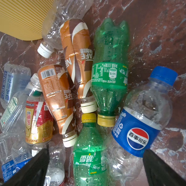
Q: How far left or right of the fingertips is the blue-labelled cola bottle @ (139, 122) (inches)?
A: Around 2.3 inches right.
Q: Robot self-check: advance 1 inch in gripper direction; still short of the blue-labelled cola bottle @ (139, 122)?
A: yes
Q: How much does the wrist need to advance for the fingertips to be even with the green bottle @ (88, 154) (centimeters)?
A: Approx. 5.1 centimeters.
